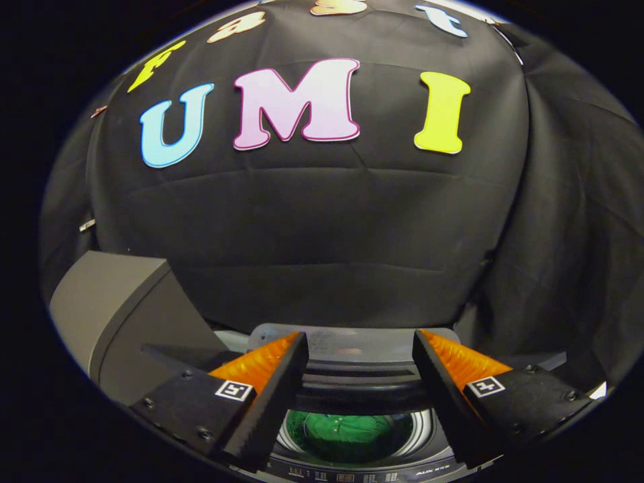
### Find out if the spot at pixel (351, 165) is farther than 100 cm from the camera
nope

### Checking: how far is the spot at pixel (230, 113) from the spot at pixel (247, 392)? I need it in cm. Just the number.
73.3

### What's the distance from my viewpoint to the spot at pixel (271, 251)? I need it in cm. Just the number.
73.2

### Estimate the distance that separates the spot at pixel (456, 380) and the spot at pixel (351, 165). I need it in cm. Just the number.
59.4

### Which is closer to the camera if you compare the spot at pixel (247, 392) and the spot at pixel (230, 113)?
spot at pixel (247, 392)

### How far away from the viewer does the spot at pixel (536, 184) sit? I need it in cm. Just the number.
42.5

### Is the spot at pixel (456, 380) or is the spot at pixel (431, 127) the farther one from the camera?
spot at pixel (431, 127)

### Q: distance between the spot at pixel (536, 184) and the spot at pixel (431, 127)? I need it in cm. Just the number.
41.2

